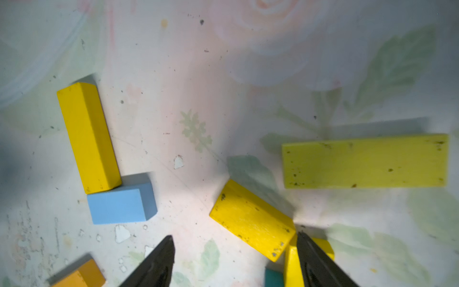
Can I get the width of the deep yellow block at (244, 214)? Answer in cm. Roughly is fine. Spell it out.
Three centimetres.
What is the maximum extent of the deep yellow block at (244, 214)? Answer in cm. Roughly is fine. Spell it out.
Six centimetres.
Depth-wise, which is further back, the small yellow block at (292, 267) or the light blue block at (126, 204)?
The light blue block.
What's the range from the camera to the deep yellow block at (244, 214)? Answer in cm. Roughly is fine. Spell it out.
Twelve centimetres.
